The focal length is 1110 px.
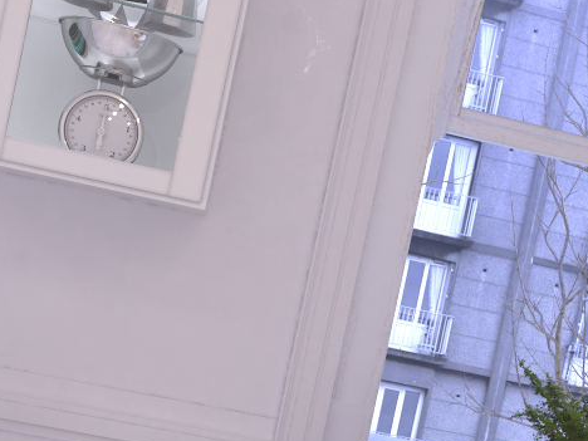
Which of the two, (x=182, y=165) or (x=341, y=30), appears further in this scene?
(x=341, y=30)

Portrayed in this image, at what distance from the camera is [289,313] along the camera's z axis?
247 centimetres

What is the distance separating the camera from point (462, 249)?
5.89m

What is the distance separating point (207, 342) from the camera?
246 cm

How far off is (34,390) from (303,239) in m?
0.66

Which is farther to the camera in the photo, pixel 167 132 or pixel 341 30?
pixel 341 30

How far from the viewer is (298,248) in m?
2.47

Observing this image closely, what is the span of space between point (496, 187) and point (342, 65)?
11.7 feet

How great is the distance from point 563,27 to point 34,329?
55.6 inches

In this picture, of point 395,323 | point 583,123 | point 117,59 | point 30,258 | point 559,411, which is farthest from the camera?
point 395,323

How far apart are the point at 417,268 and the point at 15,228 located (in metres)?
3.66

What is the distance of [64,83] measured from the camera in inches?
80.8

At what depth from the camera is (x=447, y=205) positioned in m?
5.89

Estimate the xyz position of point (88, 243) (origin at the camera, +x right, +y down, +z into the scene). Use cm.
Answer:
(-44, 5, 244)

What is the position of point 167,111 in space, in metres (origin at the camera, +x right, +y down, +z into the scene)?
(-0.23, -0.20, 2.06)

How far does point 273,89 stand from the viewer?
248 cm

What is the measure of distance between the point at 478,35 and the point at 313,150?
519 millimetres

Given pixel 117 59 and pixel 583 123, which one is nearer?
pixel 117 59

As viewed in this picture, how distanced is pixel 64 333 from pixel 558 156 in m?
1.22

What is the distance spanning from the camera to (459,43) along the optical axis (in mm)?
2644

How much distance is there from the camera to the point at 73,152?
205cm

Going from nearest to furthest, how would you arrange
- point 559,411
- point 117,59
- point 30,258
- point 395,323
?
point 559,411 → point 117,59 → point 30,258 → point 395,323

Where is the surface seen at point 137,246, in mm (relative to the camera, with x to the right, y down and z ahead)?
(-337, 59, 2447)
